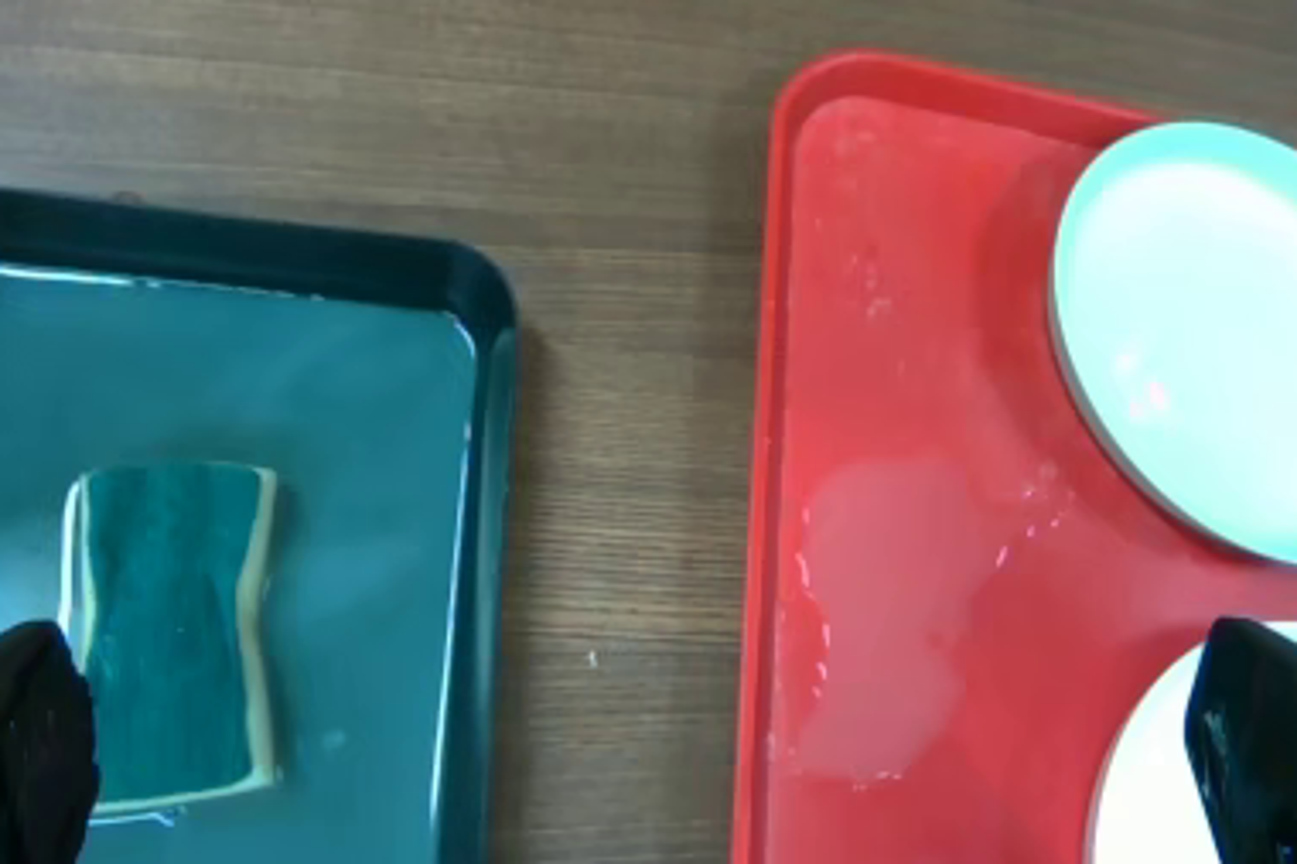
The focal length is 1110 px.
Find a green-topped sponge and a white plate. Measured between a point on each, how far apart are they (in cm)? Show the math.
Green-topped sponge: at (165, 524), depth ~ 30.6 cm
White plate: at (1264, 373), depth ~ 44.4 cm
Offset in the image plane ~ 38.5 cm
Depth offset = 44.4 - 30.6 = 13.8 cm
Total distance = sqrt(offset in the image plane**2 + depth offset**2) = sqrt(38.5**2 + 13.8**2) = 40.9 cm
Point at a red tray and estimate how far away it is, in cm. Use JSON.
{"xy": [984, 592], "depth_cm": 38.3}
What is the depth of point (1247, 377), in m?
0.441
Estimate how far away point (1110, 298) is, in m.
0.440
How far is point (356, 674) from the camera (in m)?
0.327
